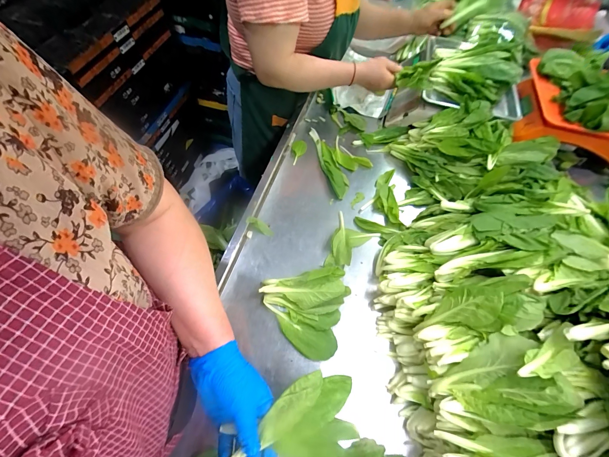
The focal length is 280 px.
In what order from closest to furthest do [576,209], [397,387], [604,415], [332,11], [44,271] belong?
[44,271] → [604,415] → [397,387] → [576,209] → [332,11]

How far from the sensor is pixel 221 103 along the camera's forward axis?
1401 millimetres

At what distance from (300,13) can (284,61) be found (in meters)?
0.097

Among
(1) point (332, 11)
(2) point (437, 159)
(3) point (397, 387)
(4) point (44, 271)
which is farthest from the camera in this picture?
(2) point (437, 159)

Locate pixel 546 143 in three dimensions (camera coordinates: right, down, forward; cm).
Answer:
(51.0, -17.8, 58.0)

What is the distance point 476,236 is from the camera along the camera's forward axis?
482 mm

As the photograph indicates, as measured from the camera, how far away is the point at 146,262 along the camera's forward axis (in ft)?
1.096

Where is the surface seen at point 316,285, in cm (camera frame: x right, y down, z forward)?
(2.3, 10.5, 50.4)

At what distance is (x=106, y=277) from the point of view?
198 mm

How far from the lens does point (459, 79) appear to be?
692mm

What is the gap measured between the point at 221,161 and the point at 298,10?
1142 millimetres

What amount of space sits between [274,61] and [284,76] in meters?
0.038

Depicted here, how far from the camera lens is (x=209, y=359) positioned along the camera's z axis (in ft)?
1.146

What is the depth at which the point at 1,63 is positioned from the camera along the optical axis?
0.537 feet

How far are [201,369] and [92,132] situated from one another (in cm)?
28.5

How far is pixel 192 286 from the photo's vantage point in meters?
0.348

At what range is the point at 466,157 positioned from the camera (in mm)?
651

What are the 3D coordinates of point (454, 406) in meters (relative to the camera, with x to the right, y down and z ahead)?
(0.206, 0.244, 0.377)

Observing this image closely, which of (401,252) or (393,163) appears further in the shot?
(393,163)

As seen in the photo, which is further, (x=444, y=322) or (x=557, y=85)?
(x=557, y=85)

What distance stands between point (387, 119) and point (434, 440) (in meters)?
0.752

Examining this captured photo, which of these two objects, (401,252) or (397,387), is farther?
(401,252)

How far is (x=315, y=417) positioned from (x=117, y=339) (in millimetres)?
268
